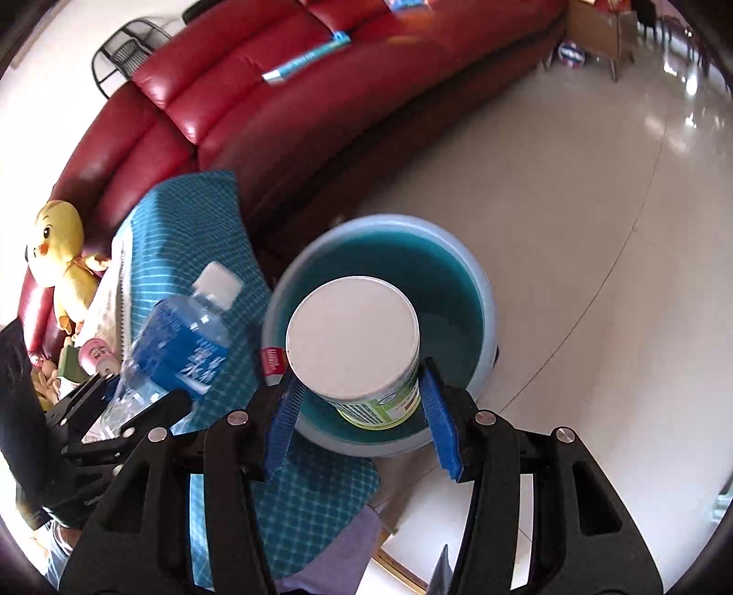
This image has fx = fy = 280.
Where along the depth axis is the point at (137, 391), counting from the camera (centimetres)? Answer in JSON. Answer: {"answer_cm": 13.3}
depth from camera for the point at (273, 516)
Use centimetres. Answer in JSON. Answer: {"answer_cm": 16.9}
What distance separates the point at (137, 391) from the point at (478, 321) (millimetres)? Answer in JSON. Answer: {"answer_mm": 282}
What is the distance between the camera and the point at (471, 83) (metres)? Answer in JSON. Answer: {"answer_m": 0.637}
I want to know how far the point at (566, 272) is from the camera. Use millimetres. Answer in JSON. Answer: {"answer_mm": 561}
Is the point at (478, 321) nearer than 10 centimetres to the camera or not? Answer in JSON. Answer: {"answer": false}
